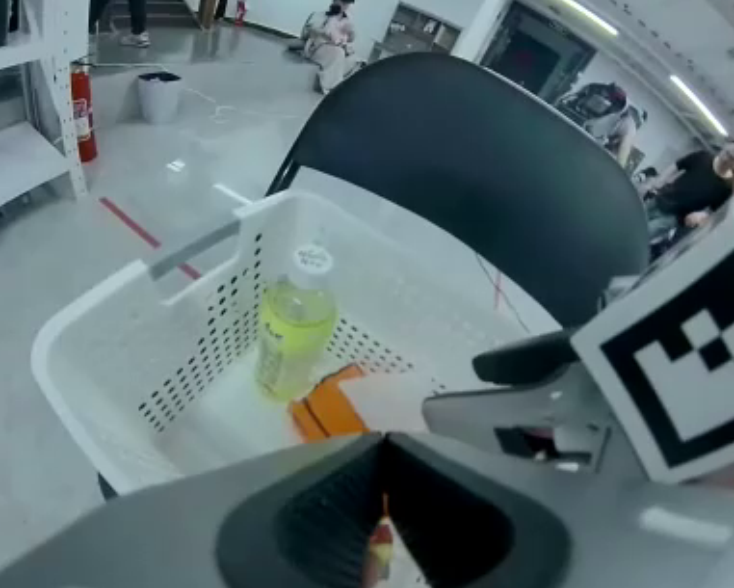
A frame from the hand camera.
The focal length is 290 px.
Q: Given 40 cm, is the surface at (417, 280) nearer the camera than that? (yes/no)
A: Yes.
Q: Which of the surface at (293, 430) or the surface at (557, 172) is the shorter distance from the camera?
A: surface at (557, 172)
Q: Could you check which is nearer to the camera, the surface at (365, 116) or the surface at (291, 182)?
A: surface at (365, 116)
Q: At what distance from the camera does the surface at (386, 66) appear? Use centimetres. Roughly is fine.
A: 27
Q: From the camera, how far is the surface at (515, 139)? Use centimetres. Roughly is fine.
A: 26
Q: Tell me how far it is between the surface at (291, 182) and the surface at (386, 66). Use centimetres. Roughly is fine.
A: 17
